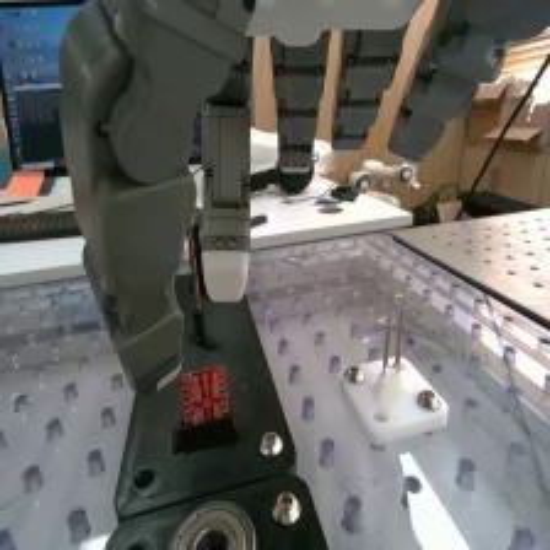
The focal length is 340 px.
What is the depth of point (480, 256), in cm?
31.4
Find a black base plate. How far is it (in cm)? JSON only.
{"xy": [153, 448], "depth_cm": 13.6}
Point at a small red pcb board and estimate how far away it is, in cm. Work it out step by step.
Location: (205, 394)
Opposite edges: (183, 398), (227, 394)
Span in the image = √((227 − 183)² + (398 − 394)²) = 44 px
Physical span ≈ 1.8 cm
Distance from the camera = focal length × physical span / span in the image = 340 × 1.8 / 44 = 13.9 cm
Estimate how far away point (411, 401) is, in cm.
15.1
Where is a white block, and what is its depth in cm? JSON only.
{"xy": [396, 403], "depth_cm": 15.1}
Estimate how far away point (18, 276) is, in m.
0.556
